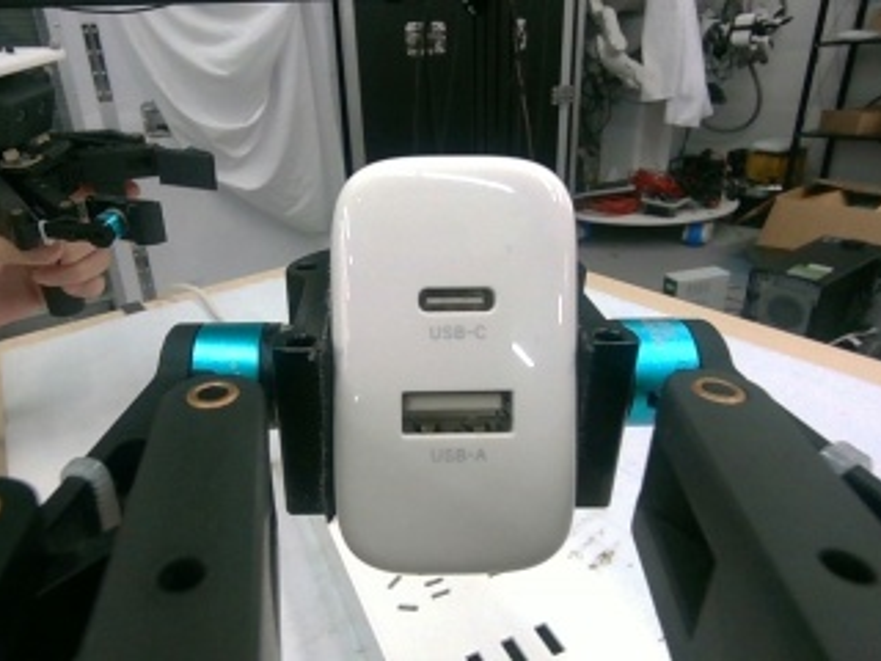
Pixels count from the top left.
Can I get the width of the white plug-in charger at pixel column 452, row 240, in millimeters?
Approx. 35 millimeters

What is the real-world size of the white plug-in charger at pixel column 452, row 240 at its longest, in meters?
Approx. 0.062 meters

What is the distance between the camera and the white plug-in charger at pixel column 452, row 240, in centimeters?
Approx. 8.8 centimeters

